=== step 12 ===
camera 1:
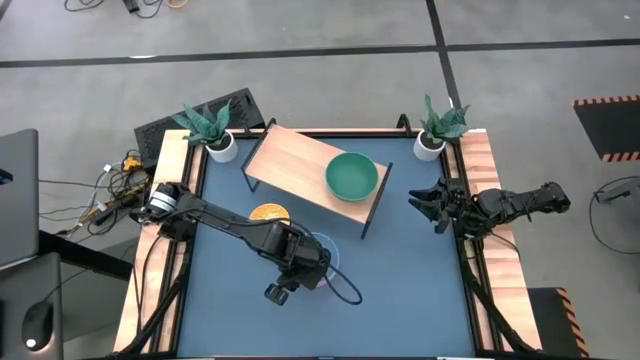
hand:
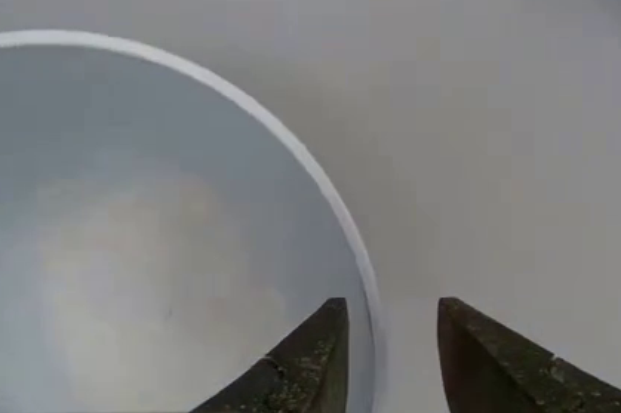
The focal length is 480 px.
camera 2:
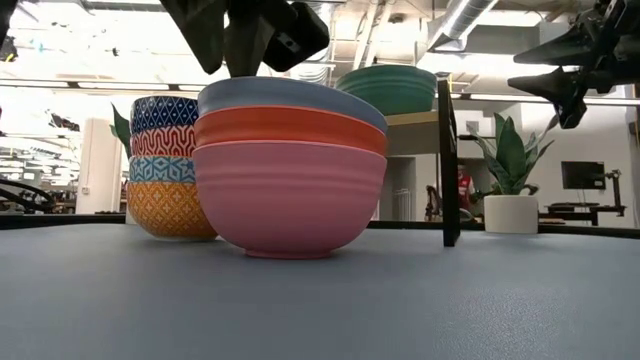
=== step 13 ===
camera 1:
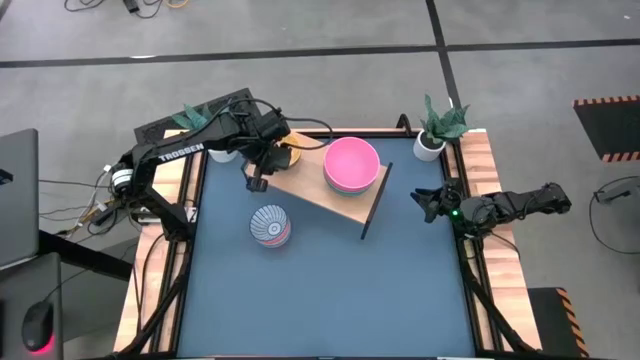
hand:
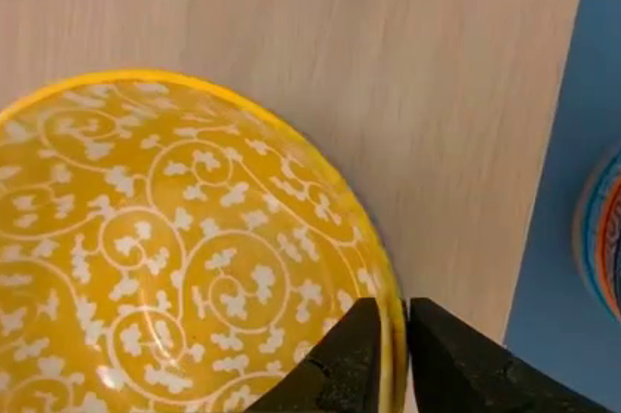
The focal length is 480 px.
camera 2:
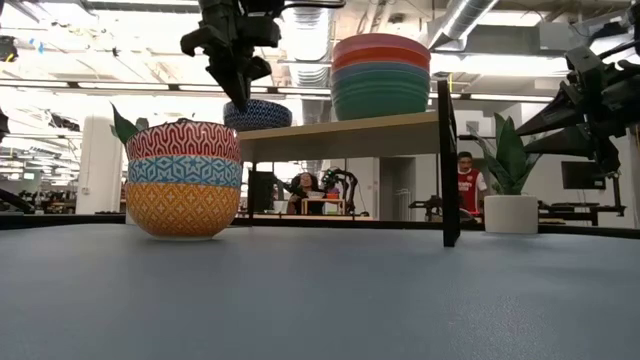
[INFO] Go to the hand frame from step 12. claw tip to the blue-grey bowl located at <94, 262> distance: 0.121 meters
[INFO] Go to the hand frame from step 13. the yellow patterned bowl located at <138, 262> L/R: left
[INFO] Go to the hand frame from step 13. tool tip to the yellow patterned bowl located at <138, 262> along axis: 0.037 meters
